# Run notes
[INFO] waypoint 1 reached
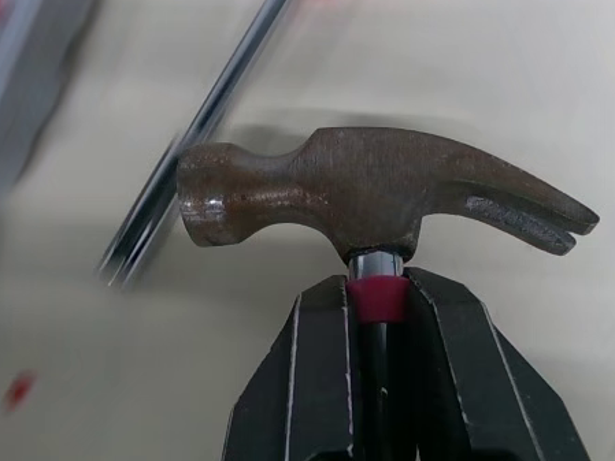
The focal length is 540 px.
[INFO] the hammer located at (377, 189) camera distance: 9.9 cm
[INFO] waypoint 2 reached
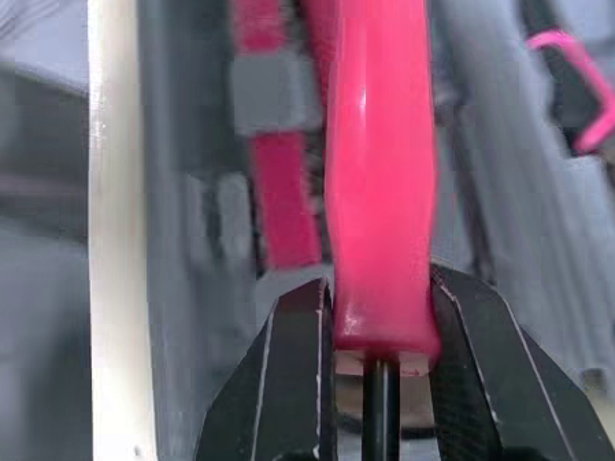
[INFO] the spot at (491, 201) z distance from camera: 16.2 cm
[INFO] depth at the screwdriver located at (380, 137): 9.6 cm
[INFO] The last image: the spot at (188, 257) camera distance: 16.8 cm
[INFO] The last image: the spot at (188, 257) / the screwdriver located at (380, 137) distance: 9.1 cm
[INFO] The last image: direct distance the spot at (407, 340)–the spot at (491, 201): 9.4 cm
